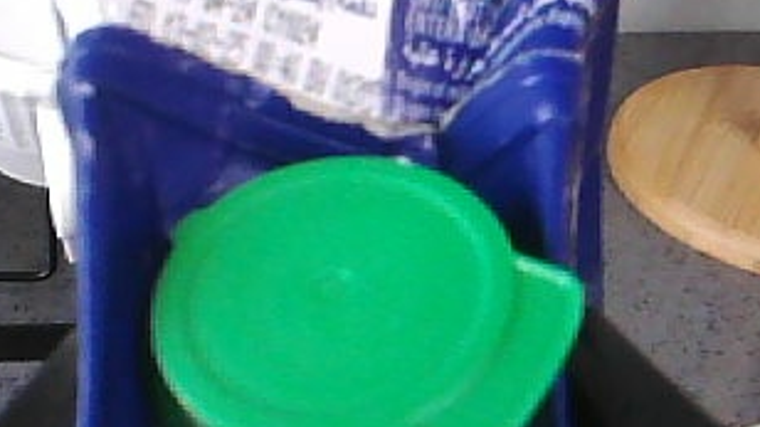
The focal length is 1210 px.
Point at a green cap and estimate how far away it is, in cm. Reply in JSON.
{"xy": [356, 327], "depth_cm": 8.9}
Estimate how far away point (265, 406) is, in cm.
8.5
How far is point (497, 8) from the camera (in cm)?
10.8
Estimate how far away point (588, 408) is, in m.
0.095
